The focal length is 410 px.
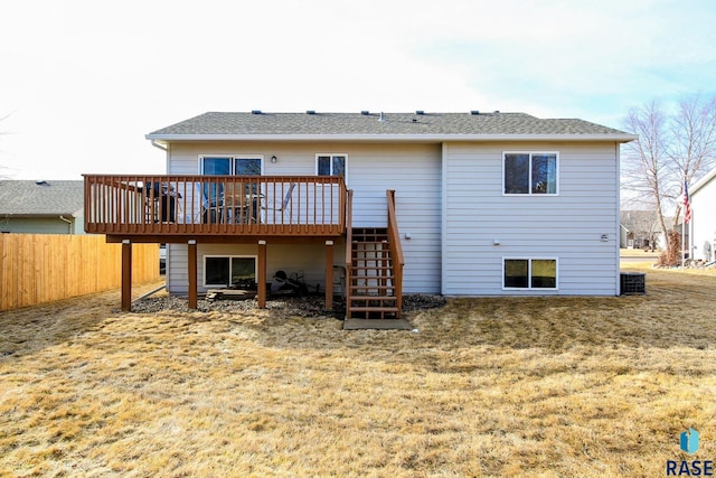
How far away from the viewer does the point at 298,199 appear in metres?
7.90

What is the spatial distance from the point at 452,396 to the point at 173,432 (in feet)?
8.07

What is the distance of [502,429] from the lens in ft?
10.7

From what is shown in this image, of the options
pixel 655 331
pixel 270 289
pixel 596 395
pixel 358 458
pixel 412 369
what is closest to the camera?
pixel 358 458

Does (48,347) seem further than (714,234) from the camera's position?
No

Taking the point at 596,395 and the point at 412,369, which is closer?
the point at 596,395

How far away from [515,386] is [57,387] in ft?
15.0

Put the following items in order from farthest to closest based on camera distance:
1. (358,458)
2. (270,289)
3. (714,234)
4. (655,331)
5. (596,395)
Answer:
(714,234)
(270,289)
(655,331)
(596,395)
(358,458)

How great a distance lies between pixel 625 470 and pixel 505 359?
240cm

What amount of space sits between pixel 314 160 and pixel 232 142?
199cm

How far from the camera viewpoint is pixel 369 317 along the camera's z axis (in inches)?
292

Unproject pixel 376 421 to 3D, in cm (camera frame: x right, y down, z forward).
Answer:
(15, 151, 339)

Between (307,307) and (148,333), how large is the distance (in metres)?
2.93

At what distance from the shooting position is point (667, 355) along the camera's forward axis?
5141 millimetres

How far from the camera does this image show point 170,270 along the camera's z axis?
9.75m

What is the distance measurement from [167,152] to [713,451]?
10.4 metres

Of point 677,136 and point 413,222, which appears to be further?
point 677,136

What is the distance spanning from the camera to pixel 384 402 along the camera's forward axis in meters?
3.77

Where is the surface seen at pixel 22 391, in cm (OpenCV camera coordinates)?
(-324, 147, 395)

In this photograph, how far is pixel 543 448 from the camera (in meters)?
2.97

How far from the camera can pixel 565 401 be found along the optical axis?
3.80 meters

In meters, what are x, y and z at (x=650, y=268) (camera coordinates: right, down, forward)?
(14.21, 1.41, 19.86)

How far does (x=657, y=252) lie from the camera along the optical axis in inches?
1539
